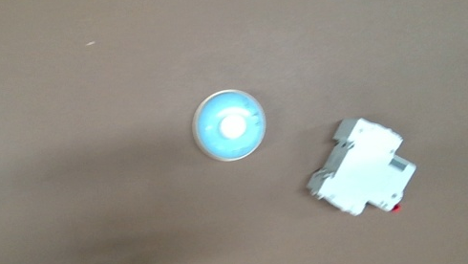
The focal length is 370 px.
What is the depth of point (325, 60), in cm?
33.9
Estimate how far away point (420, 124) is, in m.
0.347
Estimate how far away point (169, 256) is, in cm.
36.4
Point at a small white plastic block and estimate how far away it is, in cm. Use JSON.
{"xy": [363, 172], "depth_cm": 31.9}
